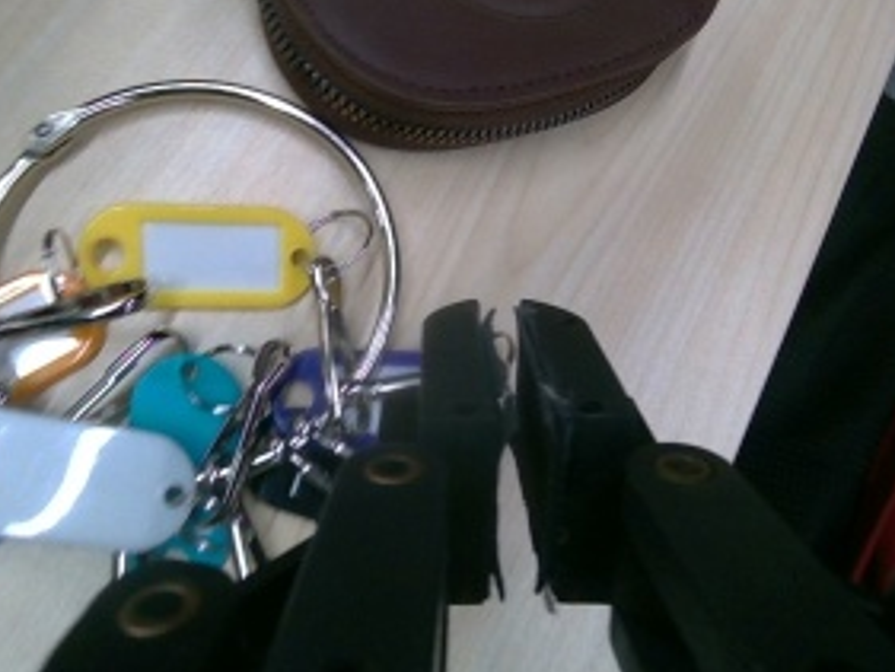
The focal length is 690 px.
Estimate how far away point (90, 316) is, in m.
0.139
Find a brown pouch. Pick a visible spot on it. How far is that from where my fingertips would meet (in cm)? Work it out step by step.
Where the fingertips would meet: at (492, 361), depth: about 11.4 cm
Brown pouch: at (460, 39), depth: about 14.1 cm
Ahead = object depth - fingertip depth = 14.1 - 11.4 = 2.7 cm
Right of the fingertips: about -0.4 cm
Down from the fingertips: about -6.4 cm
Straight-line distance = sqrt(ahead^2 + right^2 + down^2) = sqrt(2.7^2 + (-0.4)^2 + (-6.4)^2) = 7.0 cm
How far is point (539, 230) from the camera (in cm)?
16.9
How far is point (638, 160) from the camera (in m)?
0.178
